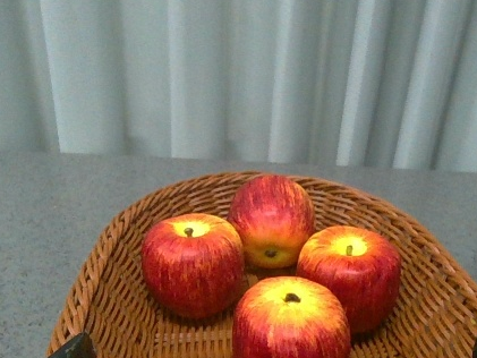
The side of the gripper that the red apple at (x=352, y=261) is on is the right.
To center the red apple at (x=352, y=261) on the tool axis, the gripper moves 6.4 cm to the right and 8.0 cm down.
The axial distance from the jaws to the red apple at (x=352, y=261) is 16.2 cm.
